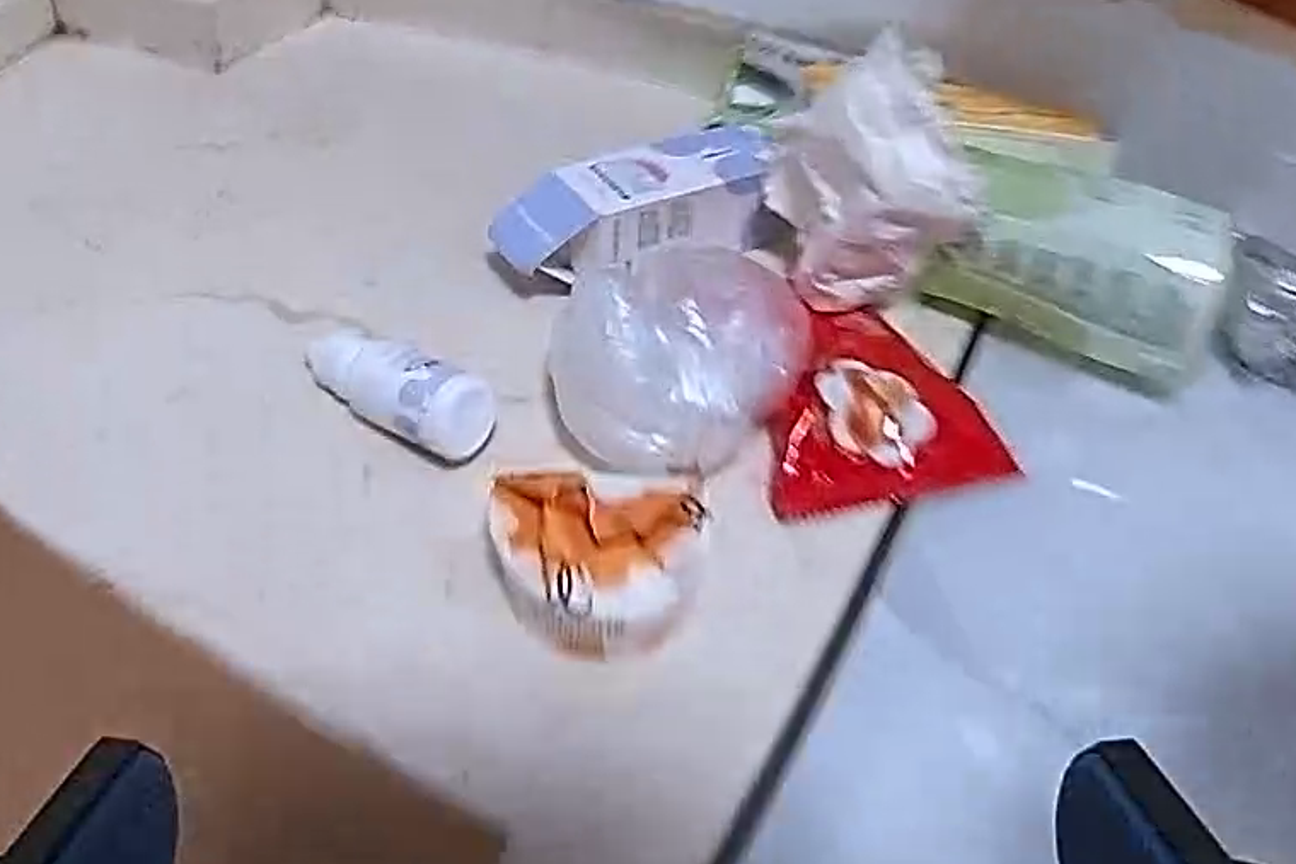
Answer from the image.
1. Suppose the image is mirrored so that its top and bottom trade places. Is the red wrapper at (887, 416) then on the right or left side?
right
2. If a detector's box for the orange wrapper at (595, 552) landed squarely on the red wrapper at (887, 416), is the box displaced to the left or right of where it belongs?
right
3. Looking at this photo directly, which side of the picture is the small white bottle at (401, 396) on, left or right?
left
